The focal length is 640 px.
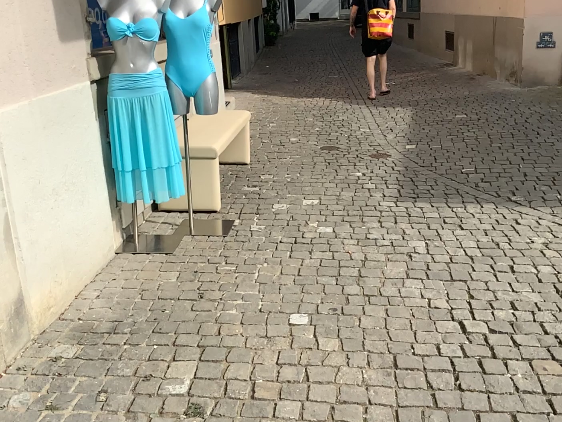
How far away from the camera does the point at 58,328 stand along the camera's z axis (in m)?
2.91

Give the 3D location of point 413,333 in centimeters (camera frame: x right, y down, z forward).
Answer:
(57, 53, 281)

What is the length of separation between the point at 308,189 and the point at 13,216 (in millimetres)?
2580

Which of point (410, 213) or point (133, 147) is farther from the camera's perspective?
point (410, 213)

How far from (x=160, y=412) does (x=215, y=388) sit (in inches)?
9.0

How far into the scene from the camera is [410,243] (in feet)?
12.5

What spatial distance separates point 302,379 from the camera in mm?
2494

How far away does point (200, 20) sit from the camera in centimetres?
369

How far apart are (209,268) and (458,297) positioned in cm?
131

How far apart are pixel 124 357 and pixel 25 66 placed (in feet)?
4.40

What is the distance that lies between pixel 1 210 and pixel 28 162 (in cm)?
30

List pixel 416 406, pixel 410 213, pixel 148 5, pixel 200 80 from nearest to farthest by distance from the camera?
pixel 416 406 < pixel 148 5 < pixel 200 80 < pixel 410 213

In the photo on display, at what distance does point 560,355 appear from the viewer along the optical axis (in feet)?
8.67

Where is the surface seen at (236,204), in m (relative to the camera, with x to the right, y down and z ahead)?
(-0.32, -0.05, 4.60)

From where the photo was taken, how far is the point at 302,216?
14.1 feet

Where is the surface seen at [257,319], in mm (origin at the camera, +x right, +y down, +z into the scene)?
(-110, 491, 2947)

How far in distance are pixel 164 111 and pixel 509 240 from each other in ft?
7.07

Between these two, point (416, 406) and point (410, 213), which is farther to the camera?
point (410, 213)

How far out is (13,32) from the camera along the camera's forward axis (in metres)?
2.68

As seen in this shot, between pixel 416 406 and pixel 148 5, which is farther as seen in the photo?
pixel 148 5

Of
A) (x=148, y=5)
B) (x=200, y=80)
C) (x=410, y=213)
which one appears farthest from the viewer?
(x=410, y=213)

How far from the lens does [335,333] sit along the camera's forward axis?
2811 millimetres

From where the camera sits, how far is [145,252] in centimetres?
372
